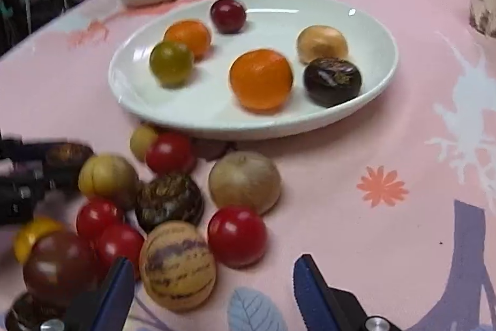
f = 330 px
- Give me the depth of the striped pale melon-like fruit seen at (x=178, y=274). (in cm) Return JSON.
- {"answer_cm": 13.9}
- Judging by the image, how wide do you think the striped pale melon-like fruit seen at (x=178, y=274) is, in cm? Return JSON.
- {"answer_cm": 3.6}
